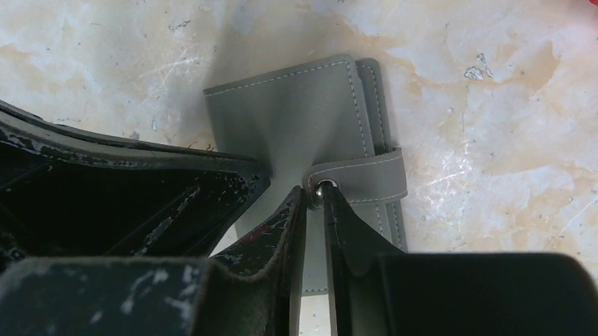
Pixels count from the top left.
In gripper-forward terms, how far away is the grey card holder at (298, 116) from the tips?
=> Ignoring sideways offset, the grey card holder at (298, 116) is ahead of the fingertips along the gripper's pointing direction by 1.1 inches.
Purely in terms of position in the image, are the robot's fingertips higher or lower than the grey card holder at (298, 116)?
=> In the image, the robot's fingertips appear lower than the grey card holder at (298, 116).
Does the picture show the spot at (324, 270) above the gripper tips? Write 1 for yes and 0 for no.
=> 0.
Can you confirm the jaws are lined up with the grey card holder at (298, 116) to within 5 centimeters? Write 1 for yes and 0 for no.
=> 1
